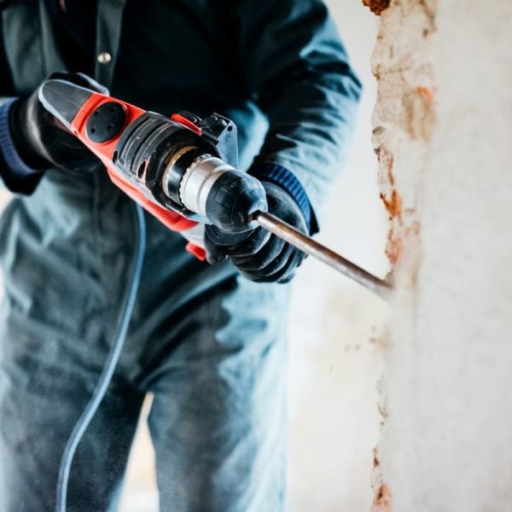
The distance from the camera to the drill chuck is 30.6 in.
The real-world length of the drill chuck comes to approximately 4.0 in.
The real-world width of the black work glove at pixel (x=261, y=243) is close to 4.3 in.
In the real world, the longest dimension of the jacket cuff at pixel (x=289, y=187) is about 3.9 in.
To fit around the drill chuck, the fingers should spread 2.2 in.
